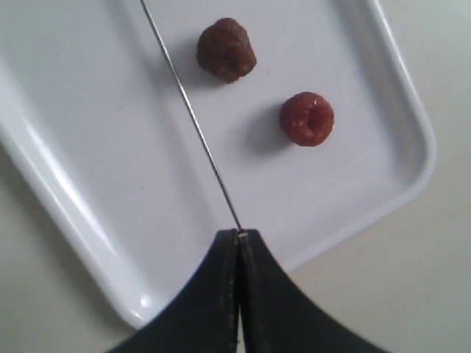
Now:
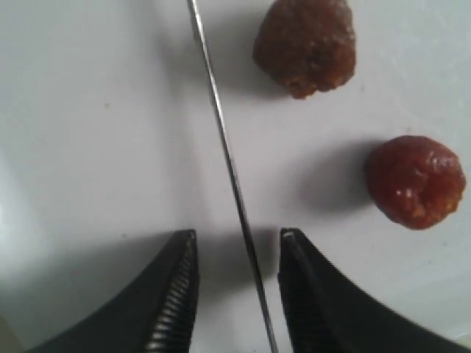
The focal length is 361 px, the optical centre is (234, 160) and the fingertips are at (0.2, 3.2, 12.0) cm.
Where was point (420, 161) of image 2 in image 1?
[303, 104]
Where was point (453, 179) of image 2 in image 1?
[324, 110]
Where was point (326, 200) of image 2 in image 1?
[261, 145]
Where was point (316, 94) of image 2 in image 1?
[240, 79]
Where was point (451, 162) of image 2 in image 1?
[319, 101]
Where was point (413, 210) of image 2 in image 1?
[305, 132]
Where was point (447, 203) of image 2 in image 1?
[326, 126]
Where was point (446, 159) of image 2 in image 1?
[316, 100]
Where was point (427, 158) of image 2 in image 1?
[306, 101]
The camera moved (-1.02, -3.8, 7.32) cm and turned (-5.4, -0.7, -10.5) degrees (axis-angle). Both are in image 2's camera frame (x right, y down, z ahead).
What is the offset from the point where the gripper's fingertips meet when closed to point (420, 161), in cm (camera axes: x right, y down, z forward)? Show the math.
Match in image 1: (303, 104)
Lens distortion: small
Without the rotation = (303, 104) rotated by (5.4, 0.7, 10.5) degrees = (321, 83)
Shift in x = 321 - 420 = -99 px
Pixels from centre = 321 - 234 = 87 px
Depth = (focal length * move right - pixels from centre * move ahead) / shift = (361 * (-1.02) - 87 * 7.32) / (-99) = (-368.22 - 636.84) / (-99) = -1005.06 / (-99) = 10.2 cm
Right of the camera = (x - centre x) * depth / focal length = (420 - 234) * 10.2 / 361 = 5.3 cm
Down from the camera = (y - centre y) * depth / focal length = (161 - 160) * 10.2 / 361 = 0.0 cm
From the fingertips = (right, down, depth) - fingertips = (5.3, 0.0, 10.2) - (0.2, 3.2, 12.0) = (5.1, -3.2, -1.8) cm
Between the fingers? no
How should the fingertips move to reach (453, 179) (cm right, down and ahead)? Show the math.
Match in image 1: (324, 110)
Lens distortion: small
Without the rotation = (324, 110) rotated by (5.4, 0.7, 10.5) degrees = (341, 93)
Shift in x = 341 - 453 = -112 px
Pixels from centre = 341 - 234 = 107 px
Depth = (focal length * move right - pixels from centre * move ahead) / shift = (361 * (-1.02) - 107 * 7.32) / (-112) = (-368.22 - 783.24) / (-112) = -1151.46 / (-112) = 10.3 cm
Right of the camera = (x - centre x) * depth / focal length = (453 - 234) * 10.3 / 361 = 6.2 cm
Down from the camera = (y - centre y) * depth / focal length = (179 - 160) * 10.3 / 361 = 0.5 cm
From the fingertips = (right, down, depth) - fingertips = (6.2, 0.5, 10.3) - (0.2, 3.2, 12.0) = (6.0, -2.7, -1.7) cm
Between the fingers? no
